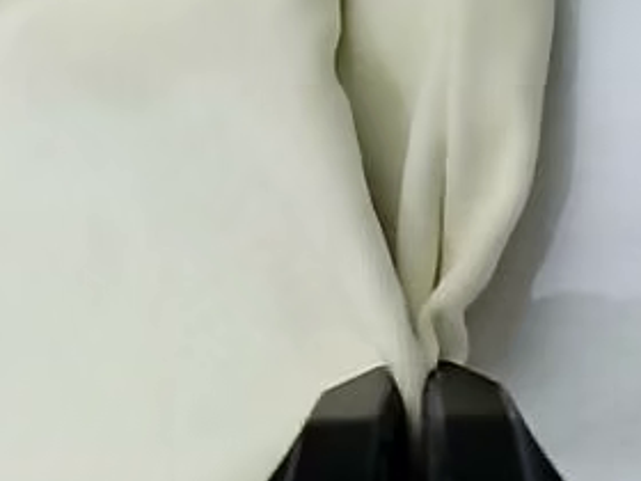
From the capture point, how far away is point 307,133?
121mm

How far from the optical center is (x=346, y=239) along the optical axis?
0.365ft

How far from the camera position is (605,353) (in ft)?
0.31

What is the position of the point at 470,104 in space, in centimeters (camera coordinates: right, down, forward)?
(2.3, -2.0, 10.7)

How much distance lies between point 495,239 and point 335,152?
0.03 metres

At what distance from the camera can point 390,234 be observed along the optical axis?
0.11 metres

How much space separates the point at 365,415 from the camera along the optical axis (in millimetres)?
78

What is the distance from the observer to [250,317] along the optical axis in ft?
0.40

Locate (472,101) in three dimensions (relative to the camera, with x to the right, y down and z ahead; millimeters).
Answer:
(23, -21, 107)

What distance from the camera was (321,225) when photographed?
115 mm

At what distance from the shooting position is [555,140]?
0.10 metres

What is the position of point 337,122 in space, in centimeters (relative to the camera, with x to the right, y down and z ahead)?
(0.3, -1.9, 12.0)

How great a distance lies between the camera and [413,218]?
0.354 feet
